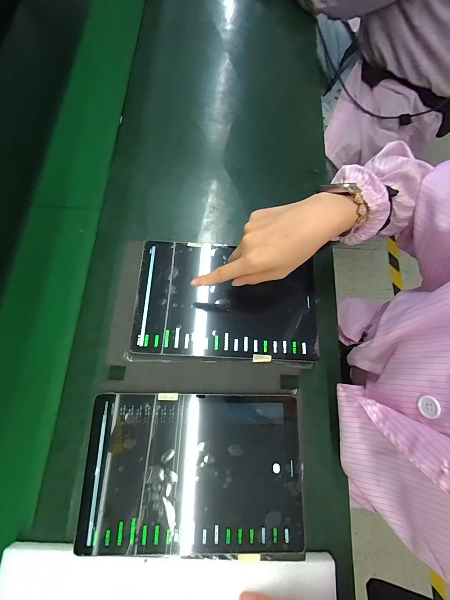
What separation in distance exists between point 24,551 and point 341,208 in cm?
50.7

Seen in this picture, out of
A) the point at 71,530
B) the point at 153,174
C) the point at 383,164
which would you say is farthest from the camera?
the point at 153,174

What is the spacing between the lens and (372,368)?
329 millimetres

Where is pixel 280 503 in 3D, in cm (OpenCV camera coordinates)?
(6.4, 23.4, 31.8)

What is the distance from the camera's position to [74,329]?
1.368ft

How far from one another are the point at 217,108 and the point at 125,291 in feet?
1.426

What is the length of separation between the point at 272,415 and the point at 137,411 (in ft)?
0.549

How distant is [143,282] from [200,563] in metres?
0.341

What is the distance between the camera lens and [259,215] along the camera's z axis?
1.001 feet

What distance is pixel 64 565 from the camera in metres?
0.308

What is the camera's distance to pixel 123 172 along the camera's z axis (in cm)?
49.7

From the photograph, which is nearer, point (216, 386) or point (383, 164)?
point (383, 164)

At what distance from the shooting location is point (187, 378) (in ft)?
1.187

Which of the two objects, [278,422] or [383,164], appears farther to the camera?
[278,422]

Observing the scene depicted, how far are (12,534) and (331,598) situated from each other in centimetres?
38.0

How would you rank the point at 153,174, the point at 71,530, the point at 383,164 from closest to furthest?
the point at 383,164 → the point at 71,530 → the point at 153,174

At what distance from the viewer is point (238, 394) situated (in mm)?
356

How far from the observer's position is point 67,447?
35.5 cm

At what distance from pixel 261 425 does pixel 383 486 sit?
0.443ft

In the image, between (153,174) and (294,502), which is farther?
(153,174)

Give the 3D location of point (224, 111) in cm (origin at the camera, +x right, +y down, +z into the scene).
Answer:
(0.0, -38.3, 56.4)

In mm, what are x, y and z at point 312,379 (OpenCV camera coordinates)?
(125, 113, 397)

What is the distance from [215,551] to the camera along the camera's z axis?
30.3 cm
